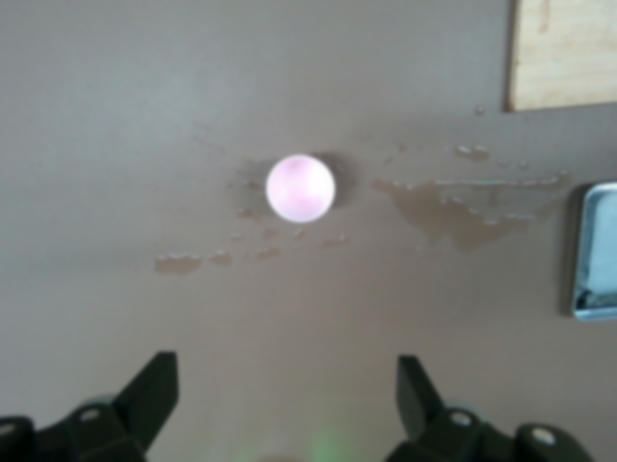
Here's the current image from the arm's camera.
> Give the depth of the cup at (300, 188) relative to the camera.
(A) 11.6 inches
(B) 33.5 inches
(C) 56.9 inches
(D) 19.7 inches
(D) 19.7 inches
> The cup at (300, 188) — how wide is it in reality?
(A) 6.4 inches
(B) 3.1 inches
(B) 3.1 inches
